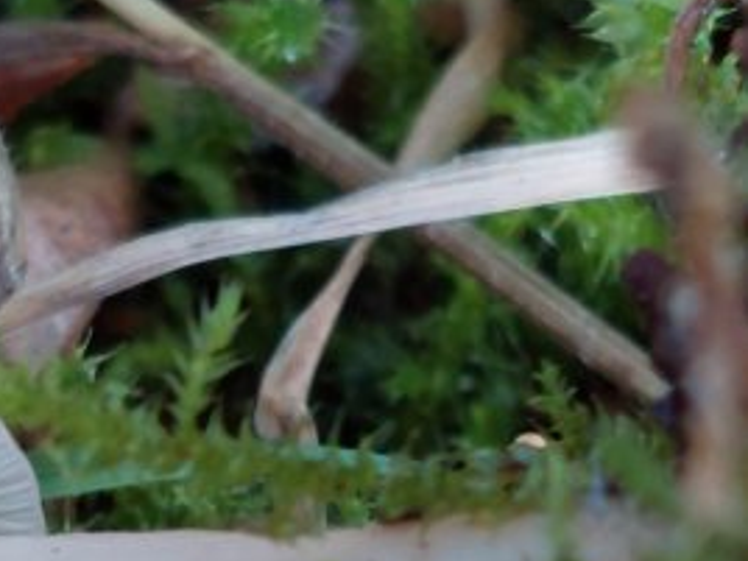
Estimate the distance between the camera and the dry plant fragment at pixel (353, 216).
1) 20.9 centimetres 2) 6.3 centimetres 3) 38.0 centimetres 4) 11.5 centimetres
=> 1
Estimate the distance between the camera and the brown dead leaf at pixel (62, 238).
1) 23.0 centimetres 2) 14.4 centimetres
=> 1
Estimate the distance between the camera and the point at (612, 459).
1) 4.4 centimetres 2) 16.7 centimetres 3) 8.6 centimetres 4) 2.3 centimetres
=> 2
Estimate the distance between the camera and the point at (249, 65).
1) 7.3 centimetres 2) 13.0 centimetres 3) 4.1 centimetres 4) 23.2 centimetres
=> 4
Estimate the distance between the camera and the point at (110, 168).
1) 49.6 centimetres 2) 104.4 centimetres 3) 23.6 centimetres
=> 3
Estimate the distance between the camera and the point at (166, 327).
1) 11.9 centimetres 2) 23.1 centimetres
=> 2
